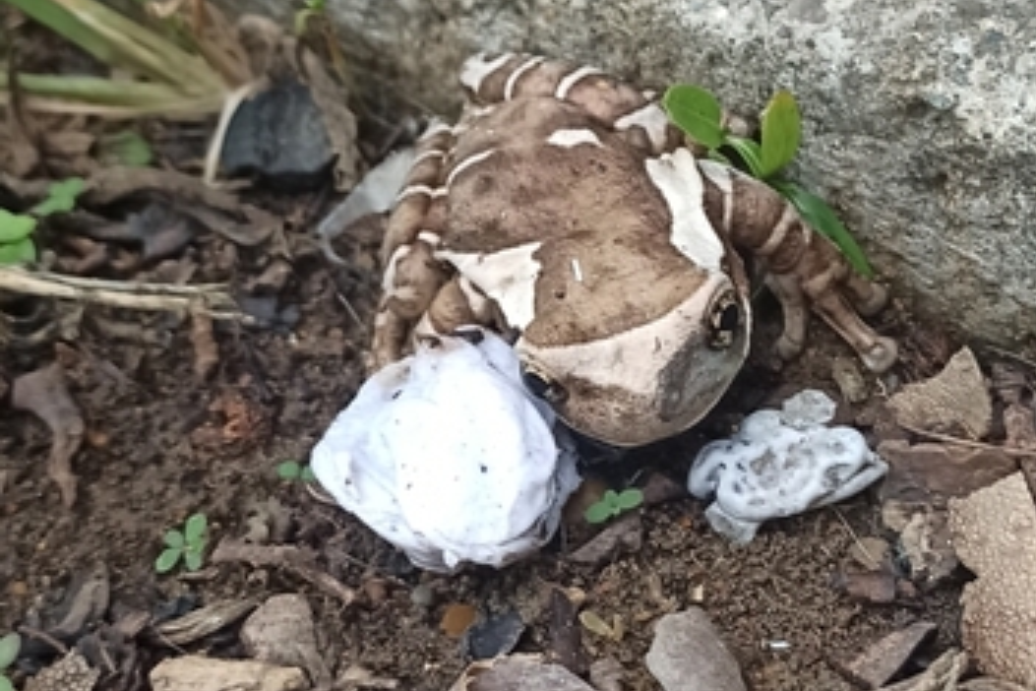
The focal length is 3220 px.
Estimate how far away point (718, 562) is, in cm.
43.1
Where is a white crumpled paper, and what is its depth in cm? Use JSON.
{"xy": [450, 456], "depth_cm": 42.9}
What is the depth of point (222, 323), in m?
0.477
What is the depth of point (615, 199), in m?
0.465
